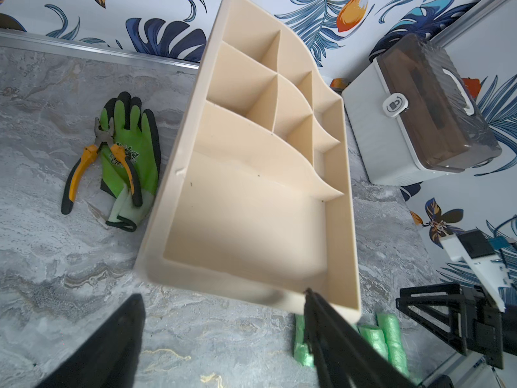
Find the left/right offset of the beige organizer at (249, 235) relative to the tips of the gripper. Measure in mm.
17 millimeters right
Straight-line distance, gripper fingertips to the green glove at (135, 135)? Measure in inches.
about 14.2 inches
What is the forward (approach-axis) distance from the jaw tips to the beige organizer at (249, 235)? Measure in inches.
about 2.7 inches
